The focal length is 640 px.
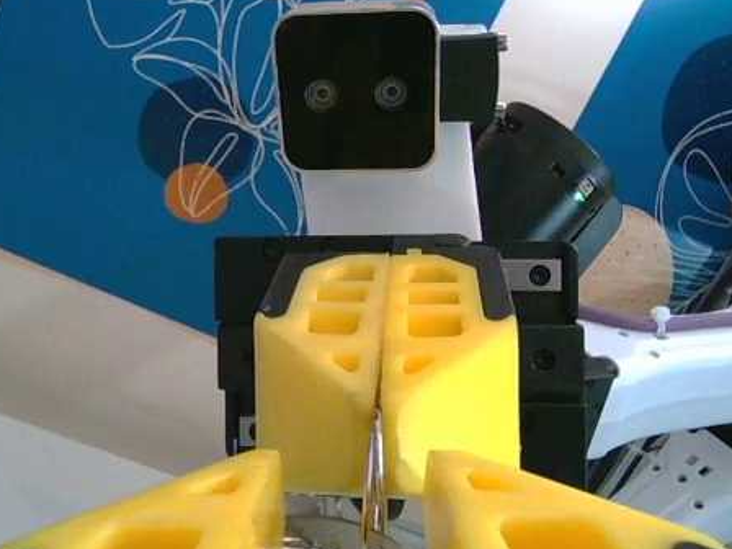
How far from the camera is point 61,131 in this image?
1.952ft

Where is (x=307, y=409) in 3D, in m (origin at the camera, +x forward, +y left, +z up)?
(0.112, 0.010, -0.023)

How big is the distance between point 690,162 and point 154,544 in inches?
28.42

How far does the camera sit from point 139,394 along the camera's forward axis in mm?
686

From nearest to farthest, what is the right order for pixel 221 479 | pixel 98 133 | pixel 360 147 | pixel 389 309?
pixel 221 479 < pixel 389 309 < pixel 360 147 < pixel 98 133

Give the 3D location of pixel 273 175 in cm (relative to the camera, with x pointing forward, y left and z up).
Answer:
(63.2, 9.2, 9.8)

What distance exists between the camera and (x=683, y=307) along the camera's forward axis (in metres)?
0.732

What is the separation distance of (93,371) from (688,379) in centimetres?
56.5

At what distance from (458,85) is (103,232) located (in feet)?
1.777

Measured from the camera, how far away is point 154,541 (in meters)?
0.074

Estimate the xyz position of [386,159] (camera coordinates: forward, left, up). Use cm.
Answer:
(17.5, -0.5, 3.2)

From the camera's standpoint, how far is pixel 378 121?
17.1cm

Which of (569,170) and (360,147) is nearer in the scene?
(360,147)

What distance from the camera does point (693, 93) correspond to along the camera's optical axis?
656 millimetres

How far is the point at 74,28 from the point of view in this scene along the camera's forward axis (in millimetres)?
568

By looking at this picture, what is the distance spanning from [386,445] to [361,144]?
9.6cm

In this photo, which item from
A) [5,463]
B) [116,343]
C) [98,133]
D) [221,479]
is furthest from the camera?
[116,343]

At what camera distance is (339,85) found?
167mm

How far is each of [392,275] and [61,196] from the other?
1.846 ft

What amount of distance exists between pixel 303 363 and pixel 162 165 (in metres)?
0.550

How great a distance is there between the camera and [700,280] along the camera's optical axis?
723 mm

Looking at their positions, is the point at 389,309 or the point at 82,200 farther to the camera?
the point at 82,200

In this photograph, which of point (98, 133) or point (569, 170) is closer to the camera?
point (569, 170)
